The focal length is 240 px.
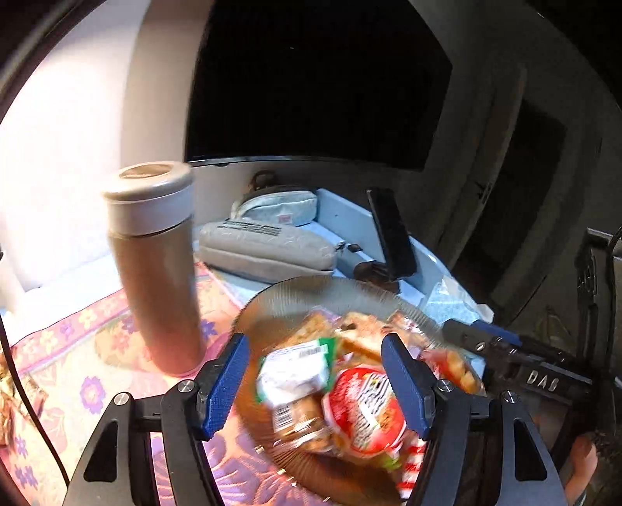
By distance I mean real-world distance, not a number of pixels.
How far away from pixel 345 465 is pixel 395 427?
0.290ft

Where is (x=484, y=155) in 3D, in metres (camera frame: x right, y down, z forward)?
(1.432, -1.001, 1.413)

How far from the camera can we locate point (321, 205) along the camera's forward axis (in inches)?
21.84

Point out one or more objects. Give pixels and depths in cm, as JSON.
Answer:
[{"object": "brown flask", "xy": [155, 268], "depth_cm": 13.6}, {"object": "blurred green-and-white snack packet", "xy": [295, 373], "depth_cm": 17.3}]

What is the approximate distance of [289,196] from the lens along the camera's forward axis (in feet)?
1.584

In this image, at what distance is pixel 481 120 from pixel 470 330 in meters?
2.166

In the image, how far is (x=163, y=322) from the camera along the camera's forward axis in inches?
6.53

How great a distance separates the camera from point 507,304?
166.5cm

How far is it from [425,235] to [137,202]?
2.206 m

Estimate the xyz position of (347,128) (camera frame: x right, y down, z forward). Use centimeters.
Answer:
(7.9, -32.7, 45.4)

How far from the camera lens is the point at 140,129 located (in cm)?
25.4

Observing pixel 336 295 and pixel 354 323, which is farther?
pixel 336 295

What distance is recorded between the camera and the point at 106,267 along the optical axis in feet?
0.996

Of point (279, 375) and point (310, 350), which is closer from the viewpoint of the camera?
point (279, 375)

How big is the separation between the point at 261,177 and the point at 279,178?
0.062 m

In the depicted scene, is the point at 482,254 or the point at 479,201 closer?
the point at 479,201

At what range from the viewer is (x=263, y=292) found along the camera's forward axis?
23.7cm

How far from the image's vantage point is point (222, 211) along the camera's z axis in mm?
481
